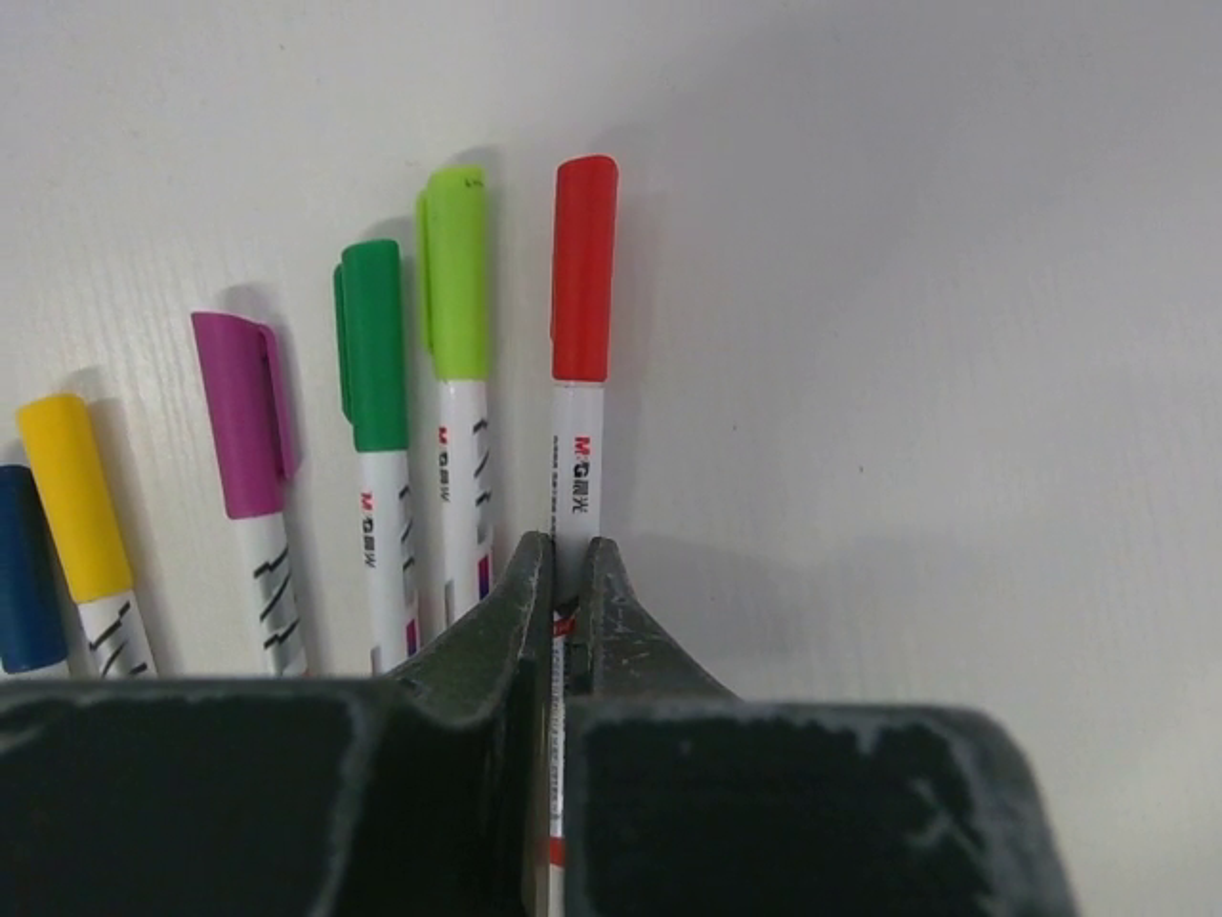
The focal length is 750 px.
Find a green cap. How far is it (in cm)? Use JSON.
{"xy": [367, 276], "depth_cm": 14.6}
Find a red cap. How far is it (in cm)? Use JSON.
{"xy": [587, 180], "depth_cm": 14.1}
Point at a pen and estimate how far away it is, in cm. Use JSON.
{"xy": [58, 430], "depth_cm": 14.9}
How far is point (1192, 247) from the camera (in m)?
0.154
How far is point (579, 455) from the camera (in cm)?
14.7
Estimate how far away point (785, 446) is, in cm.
15.7
